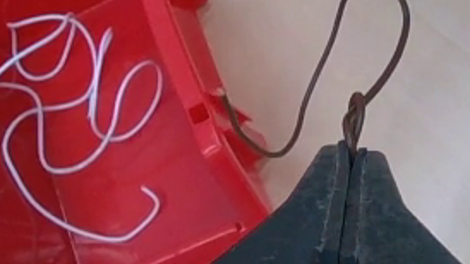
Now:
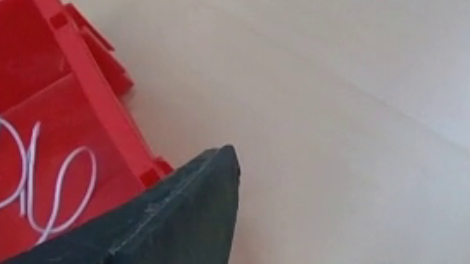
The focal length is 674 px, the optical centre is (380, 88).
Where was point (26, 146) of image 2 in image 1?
[97, 51]
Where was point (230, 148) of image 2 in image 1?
on the gripper
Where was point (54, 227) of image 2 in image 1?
[113, 135]
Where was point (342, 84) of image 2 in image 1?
[421, 26]
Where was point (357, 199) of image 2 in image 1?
[420, 152]
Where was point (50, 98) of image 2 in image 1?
[122, 6]
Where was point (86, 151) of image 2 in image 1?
[152, 66]
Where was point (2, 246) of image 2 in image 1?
[68, 146]
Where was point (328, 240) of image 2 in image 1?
hidden
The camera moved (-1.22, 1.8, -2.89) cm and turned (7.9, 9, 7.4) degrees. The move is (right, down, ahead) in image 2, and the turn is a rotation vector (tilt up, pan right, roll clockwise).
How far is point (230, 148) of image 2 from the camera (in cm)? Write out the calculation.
In image 1: it moves with the camera, so can't triangulate
Depth ≈ 14.4 cm
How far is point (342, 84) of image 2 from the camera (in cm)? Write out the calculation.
In image 1: (421, 26)
Lens distortion: small
Corrected for the turn = (421, 26) rotated by (-7.9, -9, -7.4) degrees = (313, 121)
Disparity in y = 121 - 84 = 37 px
Pixels from centre = 121 - 88 = 33 px
Depth = (focal length × move down - pixels from centre × move ahead) / disparity = (674 × 1.8 - 33 × (-2.89)) / 37 = (1213.2 - (-95.37)) / 37 = 1308.57 / 37 = 35.4 cm
